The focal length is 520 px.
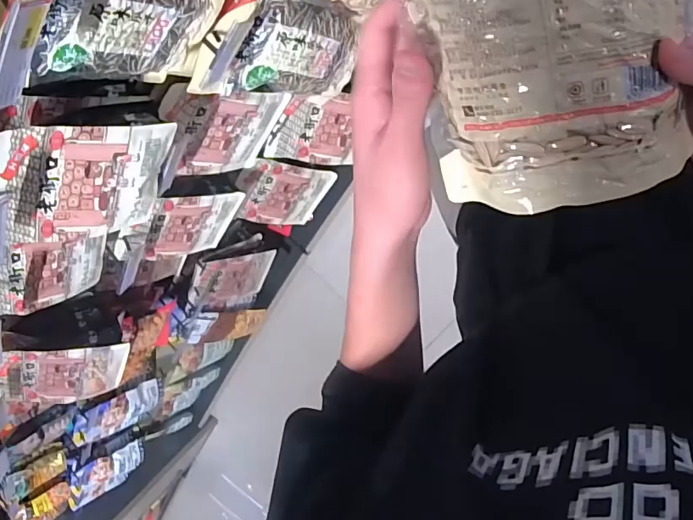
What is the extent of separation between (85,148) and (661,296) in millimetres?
606

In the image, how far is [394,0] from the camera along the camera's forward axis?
26.5cm

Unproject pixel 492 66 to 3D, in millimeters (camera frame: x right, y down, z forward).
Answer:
(74, -102, 252)

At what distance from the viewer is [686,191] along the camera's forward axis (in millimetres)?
352

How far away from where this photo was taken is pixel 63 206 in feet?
1.958

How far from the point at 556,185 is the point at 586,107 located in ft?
0.174

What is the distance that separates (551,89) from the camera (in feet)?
0.818

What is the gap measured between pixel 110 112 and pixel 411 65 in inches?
19.94

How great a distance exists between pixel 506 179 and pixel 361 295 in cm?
12.0

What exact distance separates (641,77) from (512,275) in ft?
0.837

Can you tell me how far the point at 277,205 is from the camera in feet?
3.936

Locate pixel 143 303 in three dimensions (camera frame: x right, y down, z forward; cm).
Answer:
(-48.7, 10.5, 116.9)

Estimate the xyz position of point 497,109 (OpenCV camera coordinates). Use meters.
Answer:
(0.080, -0.082, 0.266)

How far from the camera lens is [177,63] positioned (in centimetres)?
62.7

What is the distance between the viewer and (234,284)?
1.520 metres

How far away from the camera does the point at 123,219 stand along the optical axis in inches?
26.74

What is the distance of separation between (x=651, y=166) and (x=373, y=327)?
8.23 inches

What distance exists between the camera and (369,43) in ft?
0.911
